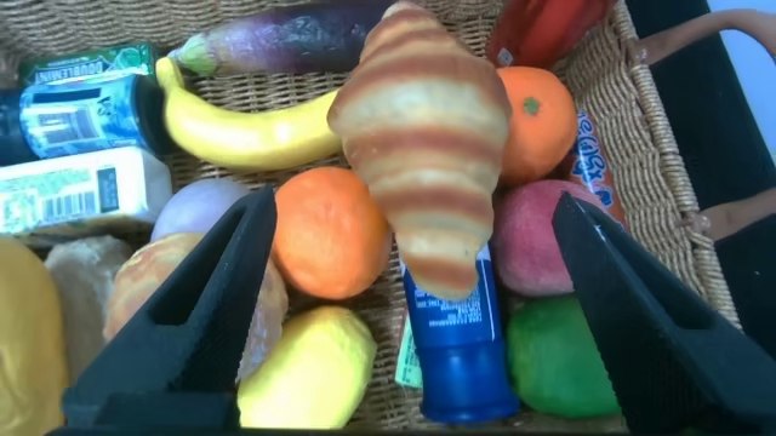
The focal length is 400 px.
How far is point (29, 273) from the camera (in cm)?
17.5
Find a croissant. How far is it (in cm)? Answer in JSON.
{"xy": [424, 145], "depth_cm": 16.4}
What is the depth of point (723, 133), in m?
0.299
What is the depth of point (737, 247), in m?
0.285
